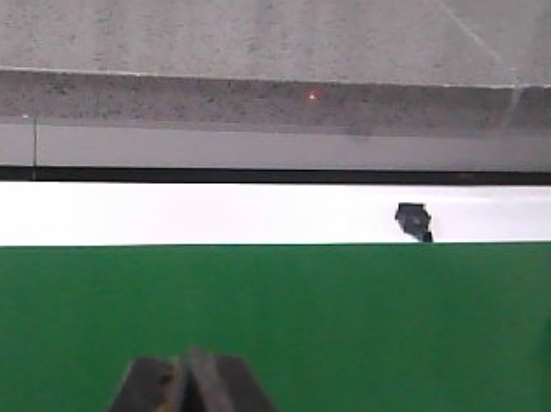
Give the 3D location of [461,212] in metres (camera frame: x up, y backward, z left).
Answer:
(-0.005, -0.693, -0.146)

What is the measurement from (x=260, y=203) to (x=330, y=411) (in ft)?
0.93

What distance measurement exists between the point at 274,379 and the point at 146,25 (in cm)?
37.9

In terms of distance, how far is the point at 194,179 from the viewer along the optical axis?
0.68m

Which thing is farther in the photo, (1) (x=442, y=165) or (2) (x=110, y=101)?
(1) (x=442, y=165)

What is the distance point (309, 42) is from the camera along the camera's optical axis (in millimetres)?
702

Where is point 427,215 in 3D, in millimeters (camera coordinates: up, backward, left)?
(-7, -672, -116)

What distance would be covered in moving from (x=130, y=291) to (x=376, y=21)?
411mm

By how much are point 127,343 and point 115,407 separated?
32.3 centimetres

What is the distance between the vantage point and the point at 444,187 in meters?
0.72

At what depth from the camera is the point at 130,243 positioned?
1.955ft

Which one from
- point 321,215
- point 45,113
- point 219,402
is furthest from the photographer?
point 321,215

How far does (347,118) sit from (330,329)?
0.861ft

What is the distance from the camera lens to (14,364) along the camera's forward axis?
0.39m

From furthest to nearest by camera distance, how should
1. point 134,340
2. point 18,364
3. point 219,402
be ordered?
1. point 134,340
2. point 18,364
3. point 219,402

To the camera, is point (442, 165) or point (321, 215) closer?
point (321, 215)

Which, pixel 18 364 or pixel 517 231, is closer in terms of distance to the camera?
pixel 18 364

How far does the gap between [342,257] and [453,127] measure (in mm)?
239

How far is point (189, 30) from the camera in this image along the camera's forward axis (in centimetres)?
69.1

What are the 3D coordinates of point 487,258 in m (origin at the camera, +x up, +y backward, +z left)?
(-0.031, -0.516, -0.123)

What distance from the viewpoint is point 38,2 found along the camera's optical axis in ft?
2.29

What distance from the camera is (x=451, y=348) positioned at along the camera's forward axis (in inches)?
17.51

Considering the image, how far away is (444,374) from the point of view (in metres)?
0.43
